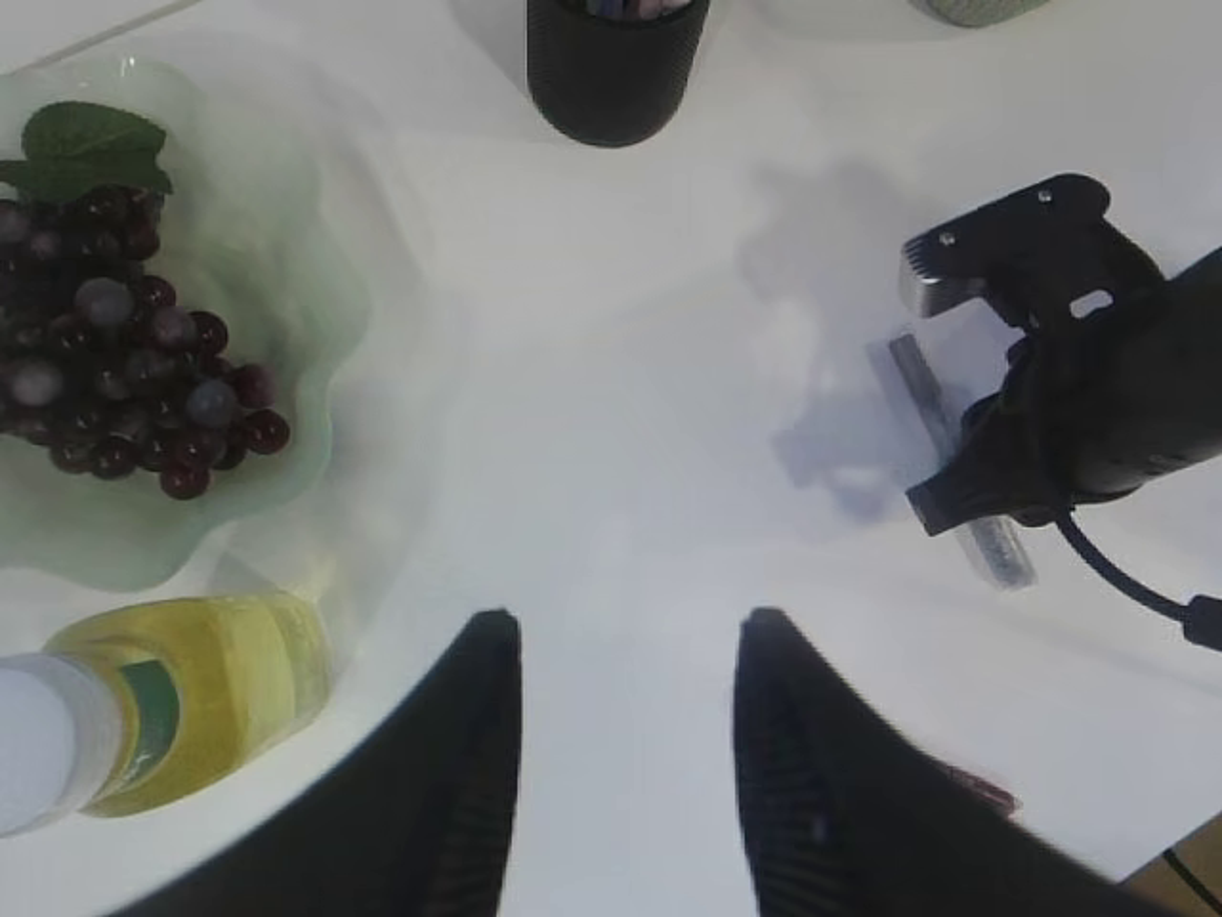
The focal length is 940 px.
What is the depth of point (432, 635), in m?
0.423
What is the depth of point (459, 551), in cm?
43.0
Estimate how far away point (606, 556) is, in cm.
43.4
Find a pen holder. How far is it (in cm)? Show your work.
Pixel: (608, 81)
Edges: (527, 73), (688, 73)
Size in the image = 688 - 527 = 161 px
Actual size ≈ 7.7 cm
Distance = focal length * actual size / size in the image = 940 * 7.7 / 161 = 45.0 cm
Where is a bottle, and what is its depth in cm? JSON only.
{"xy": [146, 702], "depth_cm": 25.1}
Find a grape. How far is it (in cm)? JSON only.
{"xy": [210, 402], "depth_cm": 35.9}
